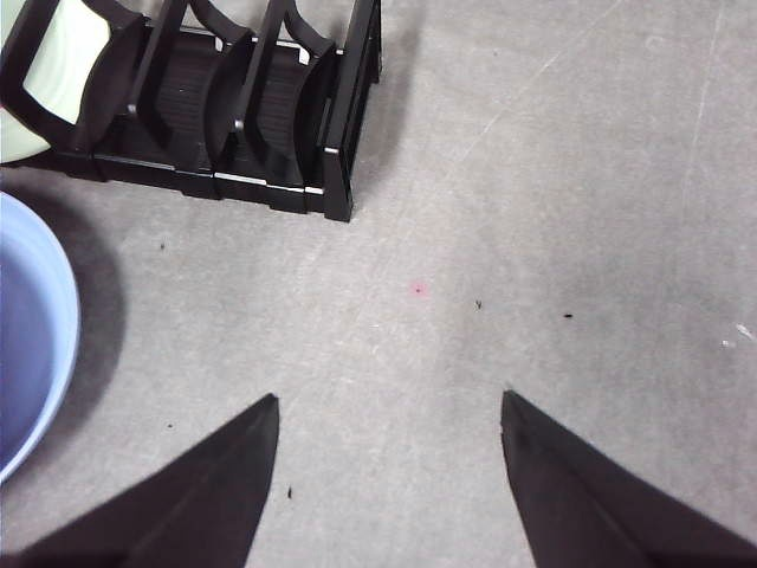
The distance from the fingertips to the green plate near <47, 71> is 32.6 cm.
